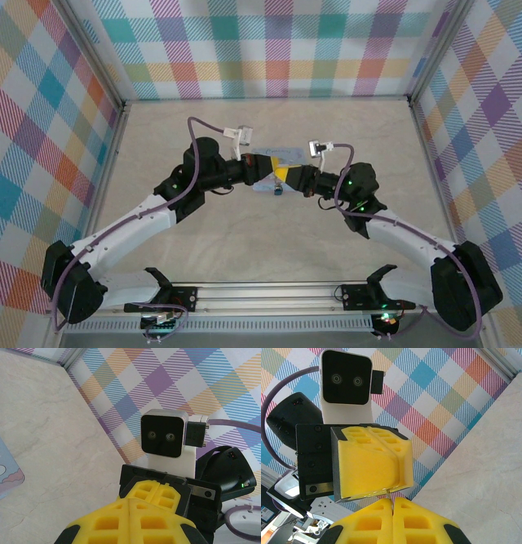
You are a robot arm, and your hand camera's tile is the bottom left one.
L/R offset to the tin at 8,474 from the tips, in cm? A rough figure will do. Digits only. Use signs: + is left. +20
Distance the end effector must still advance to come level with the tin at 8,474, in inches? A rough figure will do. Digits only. 6
